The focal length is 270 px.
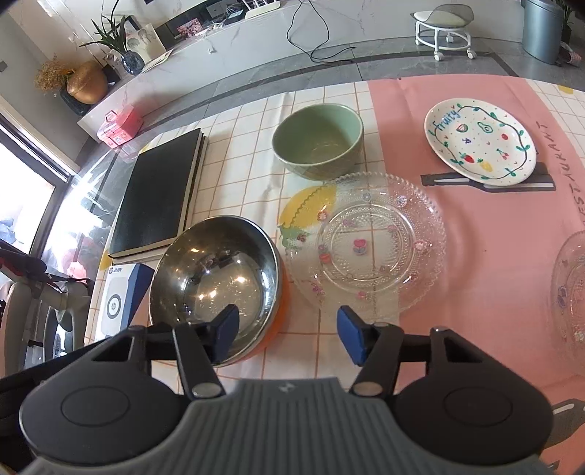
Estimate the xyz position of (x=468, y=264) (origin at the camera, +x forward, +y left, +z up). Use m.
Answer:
(0.204, -0.159, -0.016)

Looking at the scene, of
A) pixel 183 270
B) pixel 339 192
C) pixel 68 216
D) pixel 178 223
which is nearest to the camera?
pixel 183 270

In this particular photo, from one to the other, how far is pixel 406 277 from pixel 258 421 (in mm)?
205

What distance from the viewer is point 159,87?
1.368 meters

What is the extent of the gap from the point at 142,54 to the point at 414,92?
1773mm

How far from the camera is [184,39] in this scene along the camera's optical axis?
1.257m

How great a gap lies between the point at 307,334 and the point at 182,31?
1852 mm

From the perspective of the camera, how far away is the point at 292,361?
8.81 inches

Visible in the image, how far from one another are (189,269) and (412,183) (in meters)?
0.227

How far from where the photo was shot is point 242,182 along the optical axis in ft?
1.100

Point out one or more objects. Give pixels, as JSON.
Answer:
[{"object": "round steel bowl", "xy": [215, 274]}, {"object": "clear glass plate", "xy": [369, 241]}]

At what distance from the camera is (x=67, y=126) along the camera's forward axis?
1.532 metres

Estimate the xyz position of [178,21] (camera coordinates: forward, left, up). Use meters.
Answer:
(1.164, 0.670, 1.381)

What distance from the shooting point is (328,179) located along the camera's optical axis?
0.272m

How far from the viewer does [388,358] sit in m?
0.070

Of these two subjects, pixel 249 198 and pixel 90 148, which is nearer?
pixel 249 198

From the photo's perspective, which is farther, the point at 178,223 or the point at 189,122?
the point at 189,122

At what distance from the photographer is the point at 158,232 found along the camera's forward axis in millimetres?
316
